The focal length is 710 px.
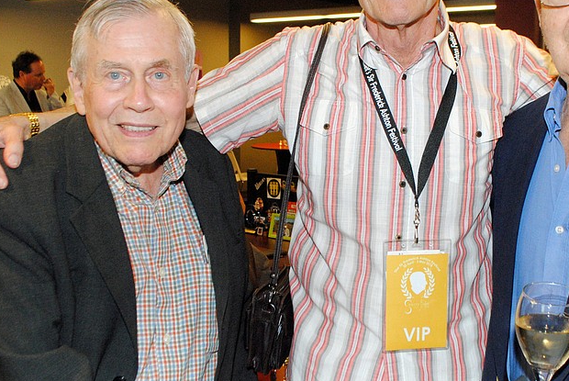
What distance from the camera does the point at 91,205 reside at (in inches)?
63.4

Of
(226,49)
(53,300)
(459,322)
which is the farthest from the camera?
(226,49)

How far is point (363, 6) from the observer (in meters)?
1.86

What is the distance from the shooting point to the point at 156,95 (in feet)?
5.41

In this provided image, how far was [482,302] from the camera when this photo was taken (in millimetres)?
1892

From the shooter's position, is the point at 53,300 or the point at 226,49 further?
the point at 226,49

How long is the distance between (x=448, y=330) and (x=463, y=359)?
9 cm

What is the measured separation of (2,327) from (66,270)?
0.16 m

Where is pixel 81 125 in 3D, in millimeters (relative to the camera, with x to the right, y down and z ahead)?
(-473, -153, 1717)

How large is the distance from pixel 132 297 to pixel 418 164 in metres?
0.78

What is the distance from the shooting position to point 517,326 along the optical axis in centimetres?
129

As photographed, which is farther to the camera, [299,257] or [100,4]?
[299,257]

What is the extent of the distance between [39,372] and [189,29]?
0.84 m

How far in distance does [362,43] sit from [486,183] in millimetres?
501

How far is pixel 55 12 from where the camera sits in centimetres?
1347

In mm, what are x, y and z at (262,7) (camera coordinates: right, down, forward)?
(-502, -4141, 16183)

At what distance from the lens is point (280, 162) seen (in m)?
5.93

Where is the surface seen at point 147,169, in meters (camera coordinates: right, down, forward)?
(-0.33, -0.05, 1.77)

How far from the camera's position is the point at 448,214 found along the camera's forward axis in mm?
1813

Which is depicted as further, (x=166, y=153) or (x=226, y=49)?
(x=226, y=49)

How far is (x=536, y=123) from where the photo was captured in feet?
5.58

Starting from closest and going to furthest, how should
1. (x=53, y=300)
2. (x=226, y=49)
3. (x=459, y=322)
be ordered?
(x=53, y=300) < (x=459, y=322) < (x=226, y=49)

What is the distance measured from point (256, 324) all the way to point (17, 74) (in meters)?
8.29
